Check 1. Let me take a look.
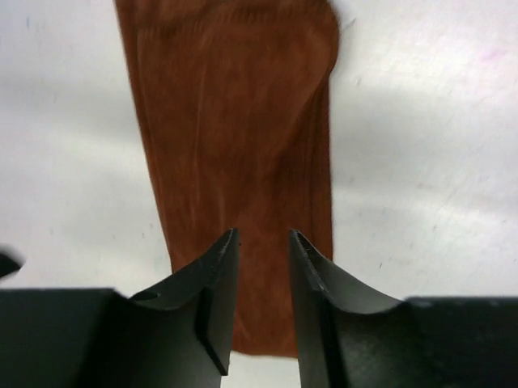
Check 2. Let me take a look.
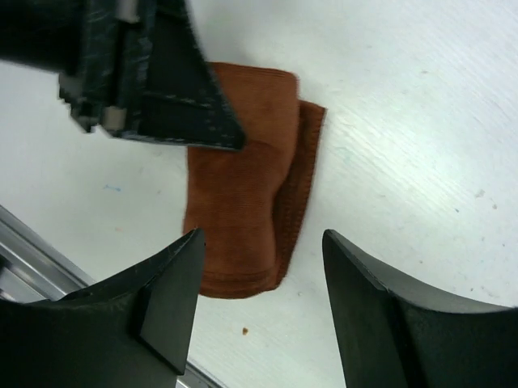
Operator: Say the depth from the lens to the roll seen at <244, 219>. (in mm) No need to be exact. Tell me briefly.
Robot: Roughly 204 mm from the viewpoint.
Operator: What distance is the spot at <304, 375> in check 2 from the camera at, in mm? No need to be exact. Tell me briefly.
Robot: Estimated at 280 mm.
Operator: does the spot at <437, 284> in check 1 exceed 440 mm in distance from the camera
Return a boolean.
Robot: False
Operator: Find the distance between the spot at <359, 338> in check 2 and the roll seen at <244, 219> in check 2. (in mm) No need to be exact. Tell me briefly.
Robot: Straight line: 122 mm.
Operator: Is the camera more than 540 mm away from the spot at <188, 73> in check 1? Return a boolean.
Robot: False
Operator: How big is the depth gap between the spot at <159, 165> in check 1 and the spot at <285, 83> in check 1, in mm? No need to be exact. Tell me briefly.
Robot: It's 57 mm farther away.
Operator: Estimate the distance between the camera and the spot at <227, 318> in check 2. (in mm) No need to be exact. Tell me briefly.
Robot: The spot at <227, 318> in check 2 sits about 280 mm away.
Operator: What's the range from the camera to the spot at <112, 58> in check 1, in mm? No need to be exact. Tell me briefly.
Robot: 256 mm from the camera.
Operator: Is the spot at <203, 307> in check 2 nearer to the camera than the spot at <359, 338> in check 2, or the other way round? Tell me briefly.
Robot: The closer one is the spot at <359, 338> in check 2.
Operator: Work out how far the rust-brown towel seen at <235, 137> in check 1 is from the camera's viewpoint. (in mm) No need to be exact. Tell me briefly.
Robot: Roughly 226 mm.
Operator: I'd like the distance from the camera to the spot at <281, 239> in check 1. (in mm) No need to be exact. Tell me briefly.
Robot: Roughly 242 mm from the viewpoint.
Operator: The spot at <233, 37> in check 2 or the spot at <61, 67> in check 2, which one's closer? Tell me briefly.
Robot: The spot at <61, 67> in check 2 sits closer.
